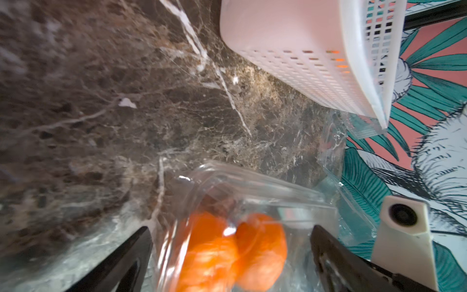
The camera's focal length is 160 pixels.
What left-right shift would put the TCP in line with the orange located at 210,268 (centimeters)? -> left 1.3 cm
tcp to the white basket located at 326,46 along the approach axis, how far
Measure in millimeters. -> 35 mm
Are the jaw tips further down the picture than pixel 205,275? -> no
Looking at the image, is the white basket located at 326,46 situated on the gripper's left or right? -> right
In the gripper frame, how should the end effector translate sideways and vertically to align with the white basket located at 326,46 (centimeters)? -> right 5.1 cm and up 9.1 cm
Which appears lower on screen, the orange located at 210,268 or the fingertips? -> the orange located at 210,268
